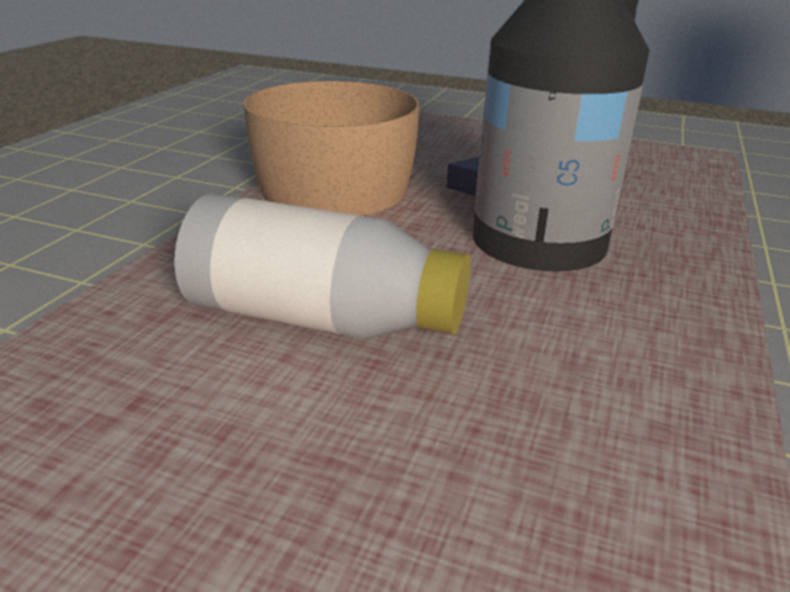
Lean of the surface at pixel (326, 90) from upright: 1 degree
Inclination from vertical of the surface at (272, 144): 2 degrees
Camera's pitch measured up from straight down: 59 degrees
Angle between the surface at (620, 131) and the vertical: 0 degrees
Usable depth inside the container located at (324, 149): 1.9 in
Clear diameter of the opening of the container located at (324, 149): 3.7 in
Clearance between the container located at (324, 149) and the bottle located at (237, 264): 2.6 in
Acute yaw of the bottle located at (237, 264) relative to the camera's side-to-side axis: 17 degrees
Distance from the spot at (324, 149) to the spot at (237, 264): 4.4 in
